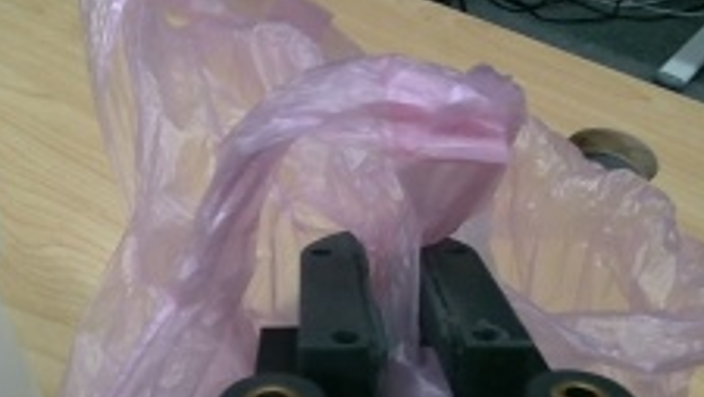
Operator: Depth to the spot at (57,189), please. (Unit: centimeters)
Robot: Somewhere near 33.9 cm.
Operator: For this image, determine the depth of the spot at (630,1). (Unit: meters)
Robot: The camera is 1.892 m from the spot at (630,1).
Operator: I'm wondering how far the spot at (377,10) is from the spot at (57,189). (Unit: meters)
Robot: ~0.256 m
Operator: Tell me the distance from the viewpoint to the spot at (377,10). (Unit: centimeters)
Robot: Its depth is about 48.9 cm.
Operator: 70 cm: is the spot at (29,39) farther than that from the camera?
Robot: No.
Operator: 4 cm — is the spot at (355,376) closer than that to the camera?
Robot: No.
